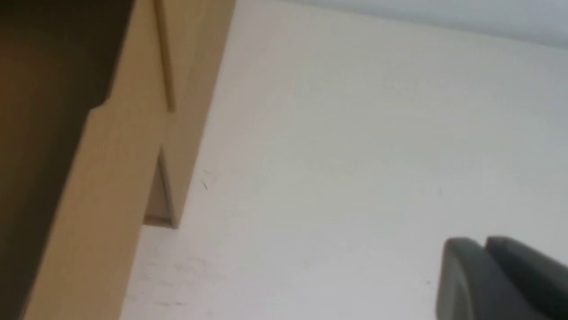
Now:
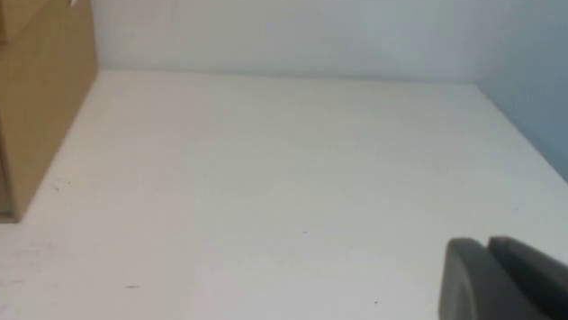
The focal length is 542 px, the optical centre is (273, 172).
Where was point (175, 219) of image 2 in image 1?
[309, 242]
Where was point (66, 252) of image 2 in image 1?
[217, 273]
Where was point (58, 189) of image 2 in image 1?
[206, 186]
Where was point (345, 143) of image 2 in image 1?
[487, 148]
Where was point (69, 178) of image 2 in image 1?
[216, 170]
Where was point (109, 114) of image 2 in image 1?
[249, 74]
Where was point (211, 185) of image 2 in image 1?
[345, 198]
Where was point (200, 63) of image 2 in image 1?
[343, 2]
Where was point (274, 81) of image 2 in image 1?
[421, 31]
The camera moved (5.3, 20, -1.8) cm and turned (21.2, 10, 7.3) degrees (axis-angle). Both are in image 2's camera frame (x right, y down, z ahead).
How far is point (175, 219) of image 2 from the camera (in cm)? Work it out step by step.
Same point in image 1: (309, 242)
Lens distortion: small
Corrected for the turn = (309, 242) rotated by (-21.2, -10, -7.3) degrees = (236, 468)
Disparity in y = 468 − 219 = 249 px
Pixels from centre = 468 − 172 = 296 px
Depth = (focal length × move down − pixels from centre × move ahead) ÷ disparity = (542 × 20 − 296 × (-1.8)) ÷ 249 = (10840 − (-532.8)) ÷ 249 = 11372.8 ÷ 249 = 45.7 cm
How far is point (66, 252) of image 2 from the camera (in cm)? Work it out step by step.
Same point in image 1: (217, 273)
Lens distortion: small
Corrected for the turn = (217, 273) rotated by (-21.2, -10, -7.3) degrees = (131, 531)
Disparity in y = 531 − 252 = 279 px
Pixels from centre = 531 − 172 = 359 px
Depth = (focal length × move down − pixels from centre × move ahead) ÷ disparity = (542 × 20 − 359 × (-1.8)) ÷ 279 = (10840 − (-646.2)) ÷ 279 = 11486.2 ÷ 279 = 41.2 cm
